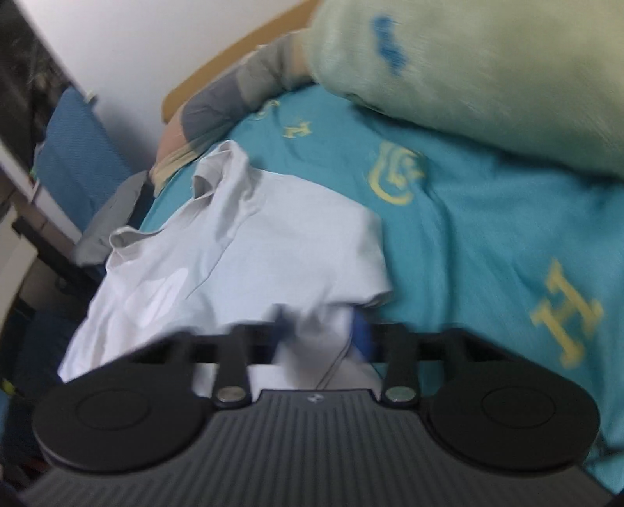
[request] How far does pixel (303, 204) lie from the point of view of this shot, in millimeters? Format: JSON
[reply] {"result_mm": 250}
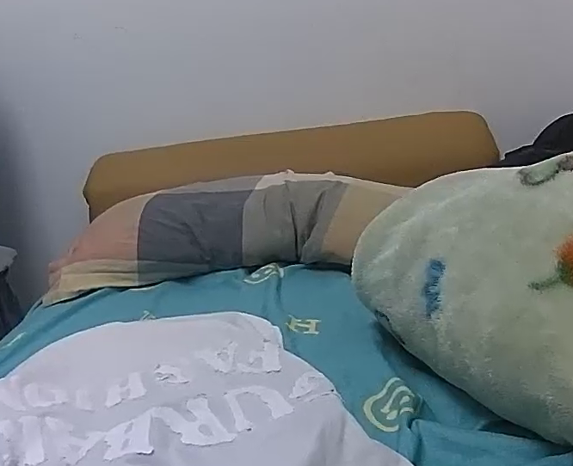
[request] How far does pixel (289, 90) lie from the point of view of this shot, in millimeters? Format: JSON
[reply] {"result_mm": 1363}
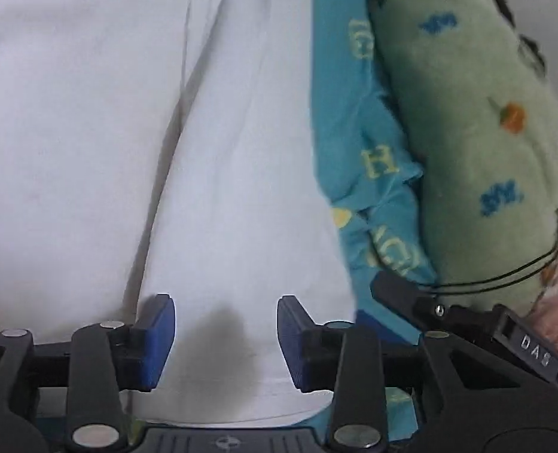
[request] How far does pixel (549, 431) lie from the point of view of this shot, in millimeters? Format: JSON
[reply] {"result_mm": 58}
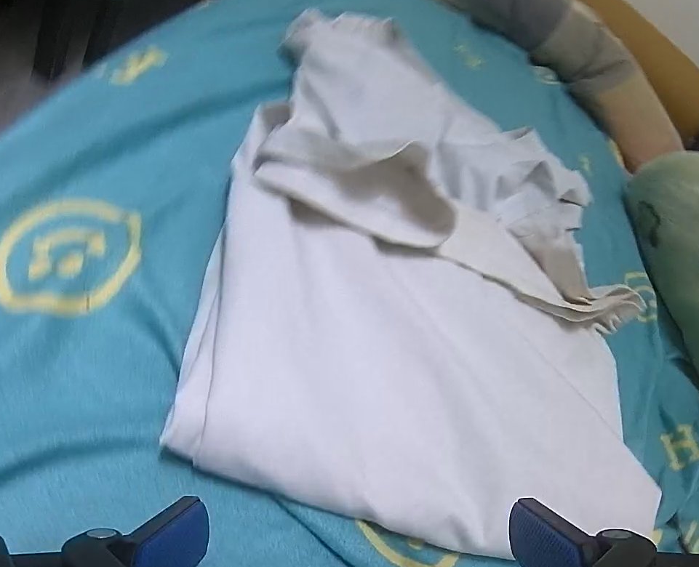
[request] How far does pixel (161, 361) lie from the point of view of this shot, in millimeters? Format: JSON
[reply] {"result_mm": 214}
